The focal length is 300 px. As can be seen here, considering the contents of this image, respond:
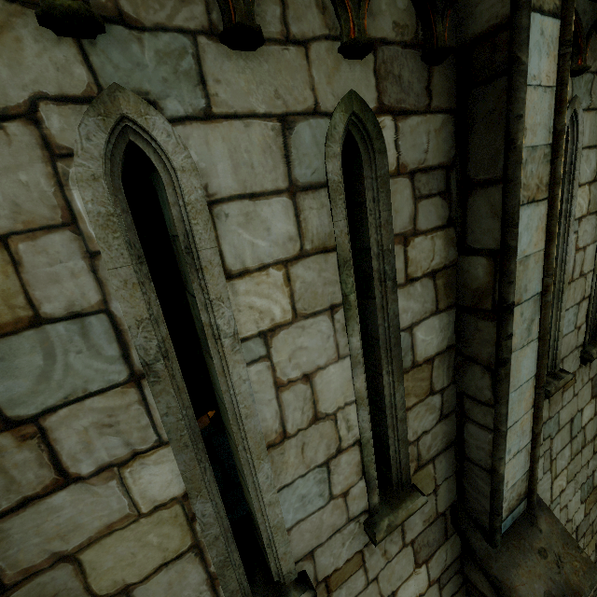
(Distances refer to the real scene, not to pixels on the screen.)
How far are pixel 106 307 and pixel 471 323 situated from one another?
207cm

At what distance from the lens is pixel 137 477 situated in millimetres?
1218

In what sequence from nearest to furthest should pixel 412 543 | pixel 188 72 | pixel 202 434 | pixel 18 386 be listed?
pixel 18 386 → pixel 188 72 → pixel 412 543 → pixel 202 434

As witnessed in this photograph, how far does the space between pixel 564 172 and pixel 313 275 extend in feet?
8.72

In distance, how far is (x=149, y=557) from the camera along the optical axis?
131 cm

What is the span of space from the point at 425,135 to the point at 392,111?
27 centimetres

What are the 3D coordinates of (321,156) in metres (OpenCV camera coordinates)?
(0.10, -0.65, 1.36)

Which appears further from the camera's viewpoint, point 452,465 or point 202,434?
point 202,434

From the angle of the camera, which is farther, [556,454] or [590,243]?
[556,454]

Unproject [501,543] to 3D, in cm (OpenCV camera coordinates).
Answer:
(164, 199, 242)

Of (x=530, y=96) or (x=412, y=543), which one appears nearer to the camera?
(x=530, y=96)

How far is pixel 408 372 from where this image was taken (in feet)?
6.34

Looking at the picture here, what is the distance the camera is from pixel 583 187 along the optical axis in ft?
8.82

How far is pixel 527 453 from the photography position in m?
2.42

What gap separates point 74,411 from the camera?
3.50 feet

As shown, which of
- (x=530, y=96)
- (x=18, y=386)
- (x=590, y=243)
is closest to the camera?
(x=18, y=386)

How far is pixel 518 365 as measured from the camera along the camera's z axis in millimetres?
2059

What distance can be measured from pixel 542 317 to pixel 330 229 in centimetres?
173

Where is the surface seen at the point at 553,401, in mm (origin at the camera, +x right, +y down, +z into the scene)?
(2769, 1119, 3240)

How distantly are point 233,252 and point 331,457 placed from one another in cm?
130

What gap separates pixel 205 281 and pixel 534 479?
3.13 metres

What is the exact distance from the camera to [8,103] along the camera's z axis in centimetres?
85

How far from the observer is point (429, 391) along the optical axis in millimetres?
2107
